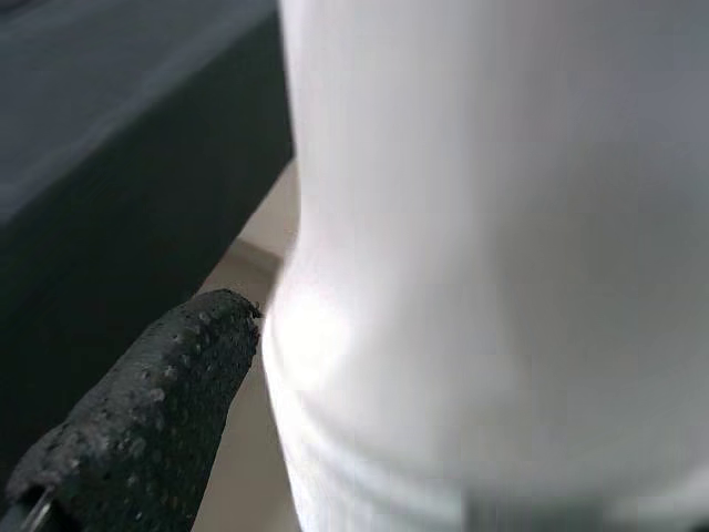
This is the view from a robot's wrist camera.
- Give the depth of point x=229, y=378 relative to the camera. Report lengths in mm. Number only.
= 80
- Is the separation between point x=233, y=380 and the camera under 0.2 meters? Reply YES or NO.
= YES.
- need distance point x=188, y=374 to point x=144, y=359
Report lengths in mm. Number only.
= 7
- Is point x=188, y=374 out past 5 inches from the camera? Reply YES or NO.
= NO.
